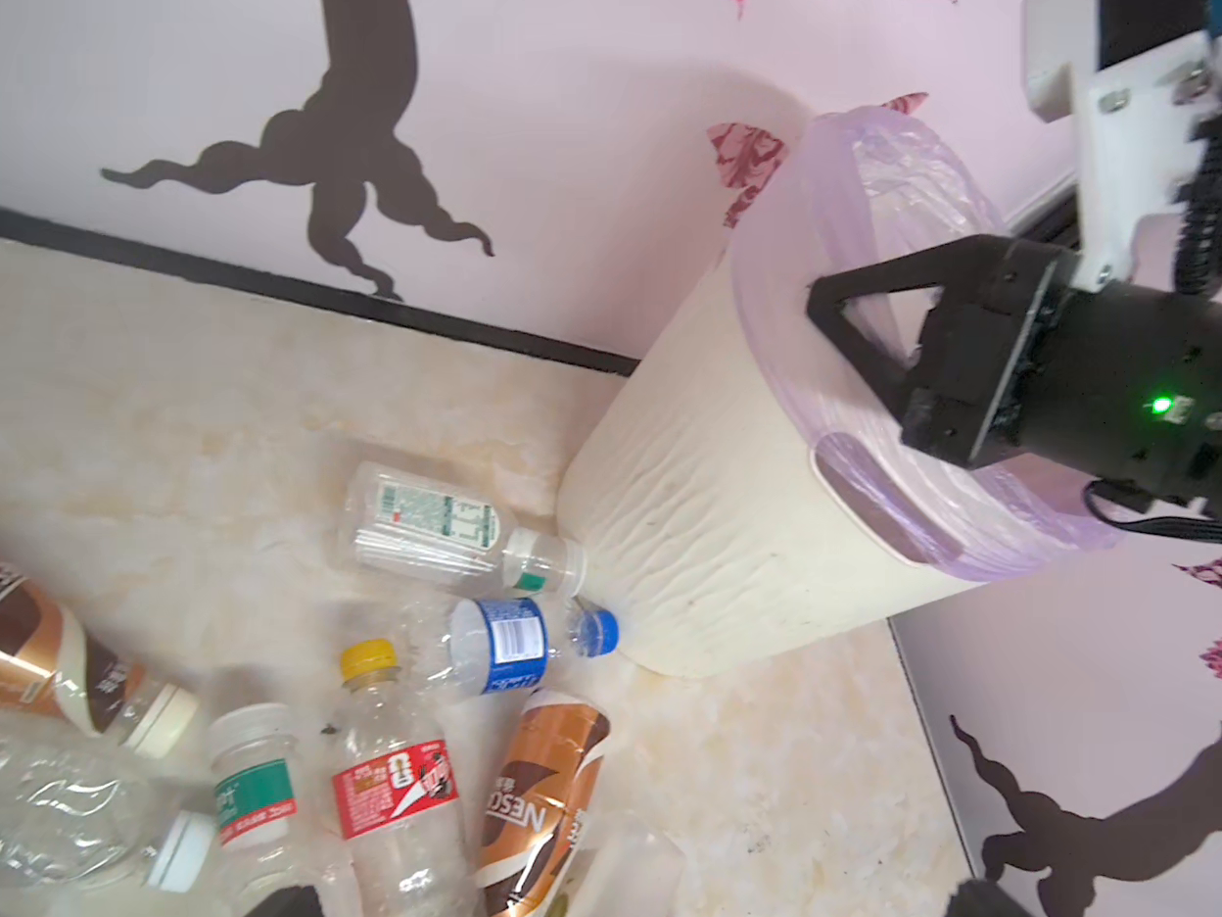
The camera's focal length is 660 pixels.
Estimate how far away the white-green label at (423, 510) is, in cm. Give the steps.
Actual size ≈ 7.5 cm
Edge pixels: (379, 499), (499, 529)
Size in pixels = √((499 - 379)² + (529 - 499)²) = 124 px
Distance from the camera = focal length × actual size / size in pixels = 660 × 7.5 / 124 = 39.9 cm
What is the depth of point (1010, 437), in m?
0.228
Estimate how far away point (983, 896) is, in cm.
8.8
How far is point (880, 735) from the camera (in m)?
0.642
